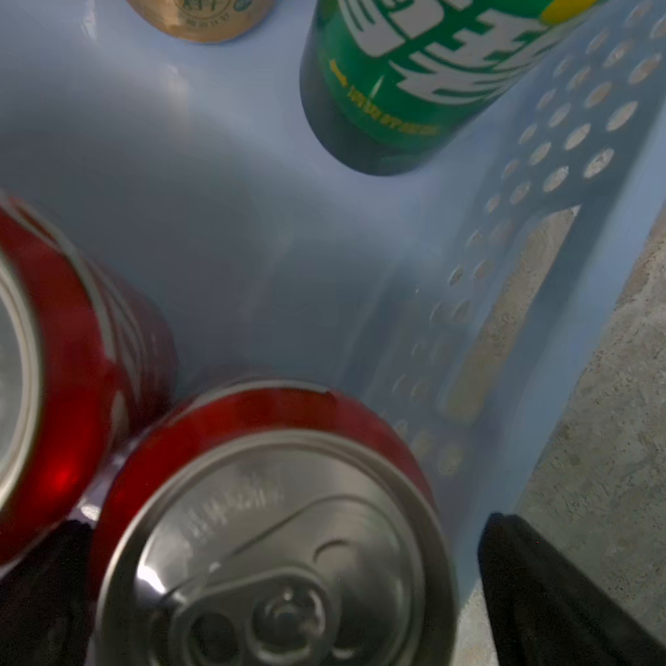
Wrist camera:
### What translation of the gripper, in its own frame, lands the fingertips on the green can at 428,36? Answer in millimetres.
right 34mm, up 104mm, forward 66mm

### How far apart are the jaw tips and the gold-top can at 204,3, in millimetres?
around 179mm

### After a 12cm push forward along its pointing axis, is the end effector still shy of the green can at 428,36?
no

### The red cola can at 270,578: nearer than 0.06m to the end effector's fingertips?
yes

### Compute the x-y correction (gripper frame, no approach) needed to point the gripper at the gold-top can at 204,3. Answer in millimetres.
left 29mm, up 121mm

